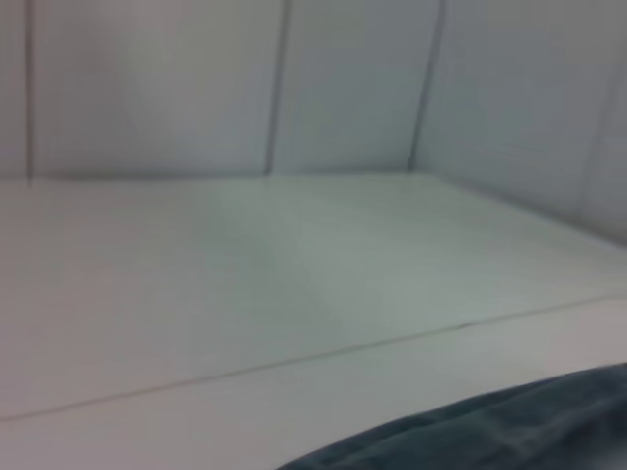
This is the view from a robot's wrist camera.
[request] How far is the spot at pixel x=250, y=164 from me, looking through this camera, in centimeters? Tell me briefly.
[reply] The spot at pixel x=250, y=164 appears at a camera distance of 108.2 centimeters.
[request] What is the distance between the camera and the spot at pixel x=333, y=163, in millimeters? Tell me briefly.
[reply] The range from the camera to the spot at pixel x=333, y=163 is 1199 millimeters.
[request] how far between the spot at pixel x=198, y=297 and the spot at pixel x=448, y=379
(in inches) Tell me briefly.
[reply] Straight-line distance, the spot at pixel x=198, y=297 to the spot at pixel x=448, y=379: 9.7 inches.
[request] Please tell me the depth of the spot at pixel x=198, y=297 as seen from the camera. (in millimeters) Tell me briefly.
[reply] Along the camera's viewing axis, the spot at pixel x=198, y=297 is 581 millimeters out.
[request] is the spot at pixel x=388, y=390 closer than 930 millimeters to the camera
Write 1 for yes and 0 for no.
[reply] 1
